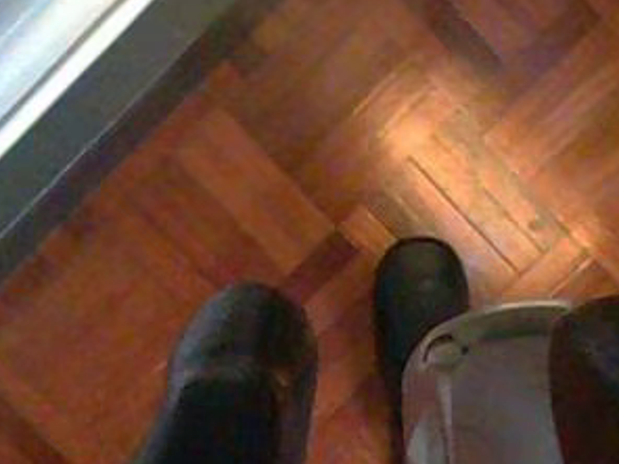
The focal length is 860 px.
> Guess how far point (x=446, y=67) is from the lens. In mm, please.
Roughly 617mm from the viewpoint.
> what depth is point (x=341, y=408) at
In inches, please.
I'd say 24.7in.
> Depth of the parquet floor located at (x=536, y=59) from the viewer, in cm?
The parquet floor located at (x=536, y=59) sits about 61.3cm away.
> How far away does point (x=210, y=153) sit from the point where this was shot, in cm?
Roughly 62.6cm from the viewpoint.
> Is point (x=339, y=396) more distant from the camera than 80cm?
No.
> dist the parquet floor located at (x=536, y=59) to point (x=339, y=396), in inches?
My estimate is 11.2in.
